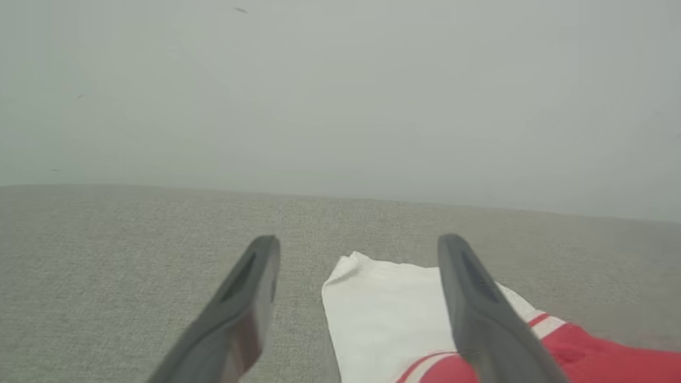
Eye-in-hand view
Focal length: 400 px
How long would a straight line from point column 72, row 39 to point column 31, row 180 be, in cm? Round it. The direct distance between point column 72, row 39 and point column 31, row 180 works out to 22 cm.
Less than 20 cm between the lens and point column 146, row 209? No
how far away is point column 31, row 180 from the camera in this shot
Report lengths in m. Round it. Point column 31, row 180 sits 0.60 m from the camera.
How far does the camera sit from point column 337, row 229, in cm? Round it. Seen from the camera, point column 337, row 229 lies at a depth of 36 cm.
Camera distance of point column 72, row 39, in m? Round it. Point column 72, row 39 is at a depth of 0.52 m.
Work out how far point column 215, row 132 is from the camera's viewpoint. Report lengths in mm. From where the picture was taken, point column 215, row 132 is about 566 mm away.
